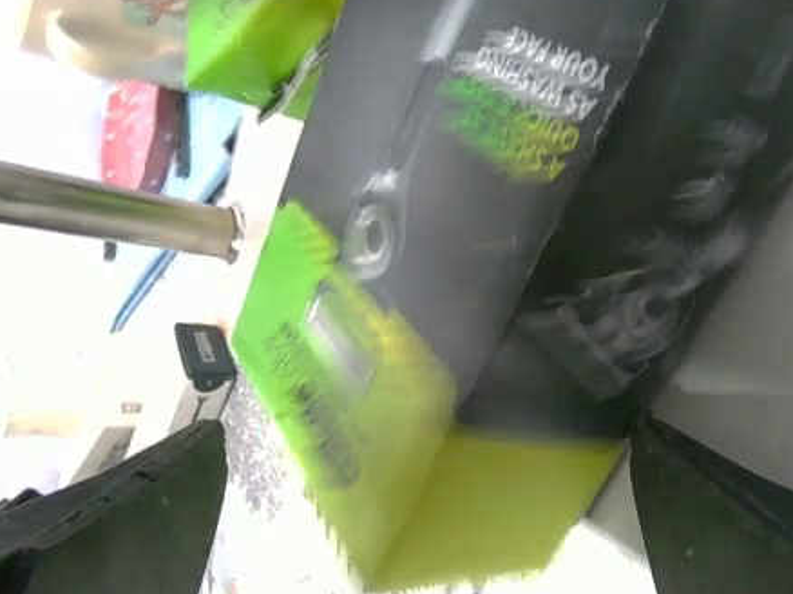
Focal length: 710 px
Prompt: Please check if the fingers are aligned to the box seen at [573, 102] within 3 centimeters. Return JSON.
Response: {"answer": false}

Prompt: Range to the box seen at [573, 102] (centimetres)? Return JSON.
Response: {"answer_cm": 11.0}

